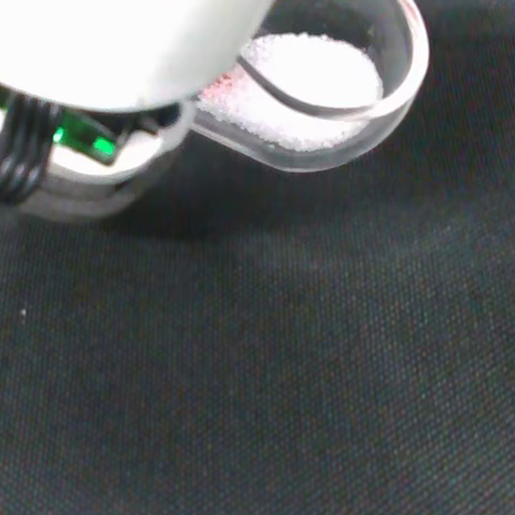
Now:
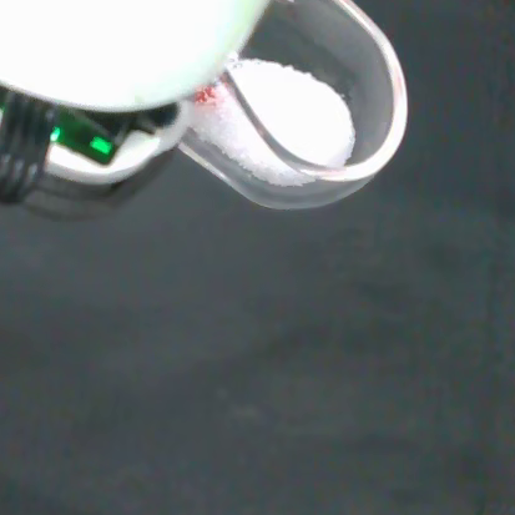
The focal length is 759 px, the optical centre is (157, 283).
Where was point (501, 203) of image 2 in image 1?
out of view
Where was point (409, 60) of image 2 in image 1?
out of view
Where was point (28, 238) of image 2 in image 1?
out of view
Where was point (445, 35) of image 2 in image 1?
out of view
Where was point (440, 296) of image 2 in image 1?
out of view
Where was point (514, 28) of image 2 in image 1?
out of view
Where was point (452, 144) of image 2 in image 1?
out of view
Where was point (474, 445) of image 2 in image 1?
out of view
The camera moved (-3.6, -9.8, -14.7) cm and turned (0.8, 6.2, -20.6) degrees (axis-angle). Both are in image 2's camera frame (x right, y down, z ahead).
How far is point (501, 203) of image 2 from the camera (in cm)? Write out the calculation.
Same point in image 1: out of view, so can't triangulate
Estimated depth ≈ 38.6 cm
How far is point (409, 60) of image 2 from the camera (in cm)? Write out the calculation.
Same point in image 1: out of view, so can't triangulate
Estimated depth ≈ 43.3 cm
